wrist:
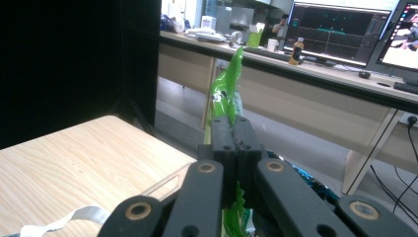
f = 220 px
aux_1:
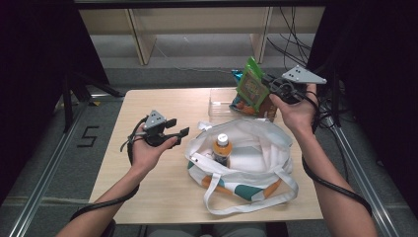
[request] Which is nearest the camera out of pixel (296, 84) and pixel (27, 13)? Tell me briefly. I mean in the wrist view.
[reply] pixel (27, 13)
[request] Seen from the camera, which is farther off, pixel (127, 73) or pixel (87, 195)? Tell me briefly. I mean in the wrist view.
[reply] Pixel (127, 73) lies farther out.
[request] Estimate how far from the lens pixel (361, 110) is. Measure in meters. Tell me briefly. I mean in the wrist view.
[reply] The camera is 1.25 meters from pixel (361, 110).
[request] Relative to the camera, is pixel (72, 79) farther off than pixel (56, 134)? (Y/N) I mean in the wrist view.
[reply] Y
